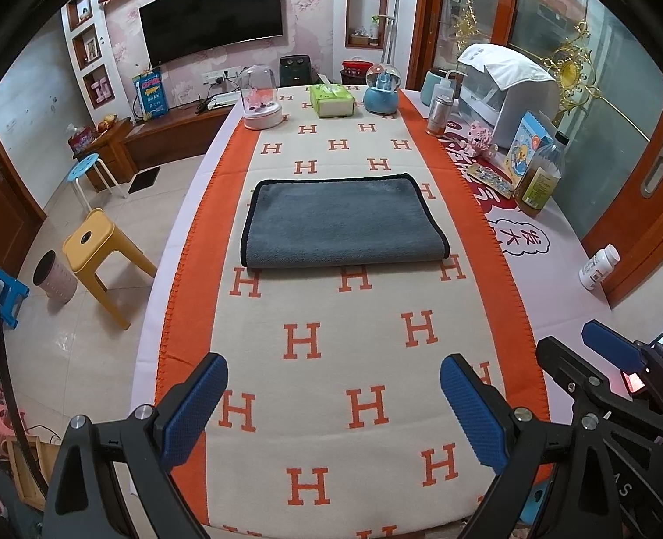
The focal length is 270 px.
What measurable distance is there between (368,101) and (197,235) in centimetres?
58.9

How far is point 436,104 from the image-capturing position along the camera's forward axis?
549 millimetres

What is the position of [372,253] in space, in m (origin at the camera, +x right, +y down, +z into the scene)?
(0.056, -0.022, 0.365)

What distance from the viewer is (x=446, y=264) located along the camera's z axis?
38.5 cm

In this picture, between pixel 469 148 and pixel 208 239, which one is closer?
pixel 208 239

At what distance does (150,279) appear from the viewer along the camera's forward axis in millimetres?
1236

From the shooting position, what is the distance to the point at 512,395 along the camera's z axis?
270 millimetres

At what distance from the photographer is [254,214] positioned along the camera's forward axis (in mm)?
413

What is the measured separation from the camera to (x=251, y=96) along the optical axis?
0.56 meters

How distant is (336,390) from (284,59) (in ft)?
6.84

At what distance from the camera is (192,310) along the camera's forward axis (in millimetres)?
337

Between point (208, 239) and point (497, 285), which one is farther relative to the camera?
point (208, 239)

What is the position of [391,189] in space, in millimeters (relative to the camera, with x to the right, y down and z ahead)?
(107, -143, 460)

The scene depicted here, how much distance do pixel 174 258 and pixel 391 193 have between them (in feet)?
1.26

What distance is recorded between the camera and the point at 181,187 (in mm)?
1661

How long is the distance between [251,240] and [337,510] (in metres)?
0.36

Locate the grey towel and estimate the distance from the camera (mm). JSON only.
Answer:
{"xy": [344, 224], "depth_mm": 410}

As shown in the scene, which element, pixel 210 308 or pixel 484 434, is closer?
pixel 484 434
